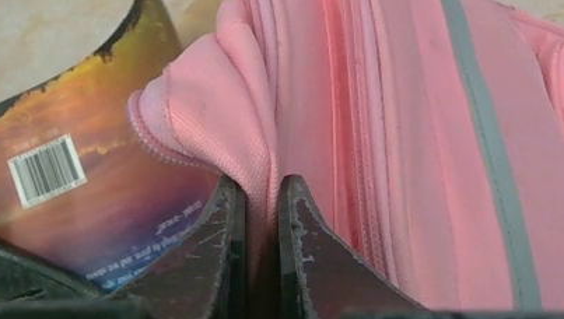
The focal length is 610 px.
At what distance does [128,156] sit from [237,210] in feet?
0.47

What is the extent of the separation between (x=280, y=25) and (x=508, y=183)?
8.8cm

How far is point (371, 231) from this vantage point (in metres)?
0.16

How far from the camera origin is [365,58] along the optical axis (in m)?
0.18

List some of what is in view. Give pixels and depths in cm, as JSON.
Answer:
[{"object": "student bag", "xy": [475, 128], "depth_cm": 19.3}]

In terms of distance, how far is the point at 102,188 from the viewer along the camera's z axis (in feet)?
0.84

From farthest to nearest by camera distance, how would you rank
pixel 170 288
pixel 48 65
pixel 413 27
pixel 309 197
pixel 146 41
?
pixel 48 65 → pixel 146 41 → pixel 413 27 → pixel 309 197 → pixel 170 288

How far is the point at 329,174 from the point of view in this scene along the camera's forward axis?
16.4 centimetres

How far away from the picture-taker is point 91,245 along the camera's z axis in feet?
0.84

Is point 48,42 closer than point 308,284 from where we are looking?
No

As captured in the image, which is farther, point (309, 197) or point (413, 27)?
point (413, 27)

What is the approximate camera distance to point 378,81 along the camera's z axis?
0.581ft

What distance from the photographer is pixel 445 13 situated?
212mm

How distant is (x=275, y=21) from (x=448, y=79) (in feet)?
0.21

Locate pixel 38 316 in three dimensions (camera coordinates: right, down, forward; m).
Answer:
(-0.014, 0.009, 0.036)

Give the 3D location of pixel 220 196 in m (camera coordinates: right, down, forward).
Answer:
(-0.013, 0.008, 0.130)

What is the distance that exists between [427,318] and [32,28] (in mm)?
636

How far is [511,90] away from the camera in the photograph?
21.5 cm
